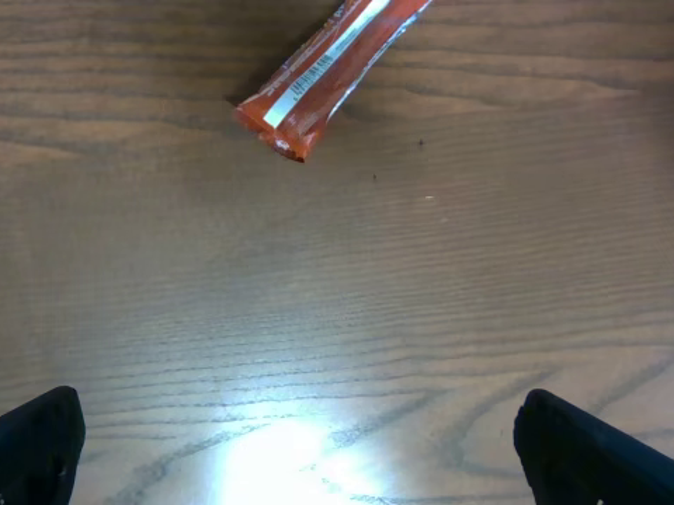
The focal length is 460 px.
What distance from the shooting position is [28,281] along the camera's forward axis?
0.829 feet

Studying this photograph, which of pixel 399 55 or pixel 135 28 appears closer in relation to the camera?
pixel 135 28

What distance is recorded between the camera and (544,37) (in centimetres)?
31.8

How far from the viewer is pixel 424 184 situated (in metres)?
0.302

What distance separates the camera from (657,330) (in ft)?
1.114

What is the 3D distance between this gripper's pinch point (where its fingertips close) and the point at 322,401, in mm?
206

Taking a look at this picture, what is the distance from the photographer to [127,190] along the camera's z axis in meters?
0.264

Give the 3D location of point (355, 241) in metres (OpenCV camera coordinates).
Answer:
(0.011, -0.007, 0.294)

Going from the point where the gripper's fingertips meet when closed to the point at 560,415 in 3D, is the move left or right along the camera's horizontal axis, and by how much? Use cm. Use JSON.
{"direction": "right", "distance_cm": 5.0}

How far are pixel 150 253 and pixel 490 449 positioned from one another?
25.8cm

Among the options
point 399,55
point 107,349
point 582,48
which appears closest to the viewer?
point 107,349

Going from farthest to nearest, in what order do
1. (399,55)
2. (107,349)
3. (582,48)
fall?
(582,48), (399,55), (107,349)

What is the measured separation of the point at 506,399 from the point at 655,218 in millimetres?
166

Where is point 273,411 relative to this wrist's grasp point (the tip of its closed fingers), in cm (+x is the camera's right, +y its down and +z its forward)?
(-3.1, 6.7, 19.0)

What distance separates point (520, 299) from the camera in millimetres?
318

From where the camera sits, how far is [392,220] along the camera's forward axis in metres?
0.298

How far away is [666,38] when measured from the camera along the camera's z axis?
1.106ft

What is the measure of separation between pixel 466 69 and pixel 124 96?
0.716 feet

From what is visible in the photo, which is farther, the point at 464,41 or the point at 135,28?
the point at 464,41

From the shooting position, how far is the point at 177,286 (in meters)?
0.271

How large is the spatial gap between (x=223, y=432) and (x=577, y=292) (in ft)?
0.834

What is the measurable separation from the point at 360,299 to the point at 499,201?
0.114 meters

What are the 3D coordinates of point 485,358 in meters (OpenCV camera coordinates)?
(0.098, 0.071, 0.314)

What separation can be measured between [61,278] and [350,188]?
18.4 centimetres

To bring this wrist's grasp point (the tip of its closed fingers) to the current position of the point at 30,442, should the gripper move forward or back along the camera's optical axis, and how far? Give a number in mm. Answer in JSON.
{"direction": "back", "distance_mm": 19}

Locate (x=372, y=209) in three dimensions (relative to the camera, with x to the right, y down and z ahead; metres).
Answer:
(0.022, -0.027, 0.296)
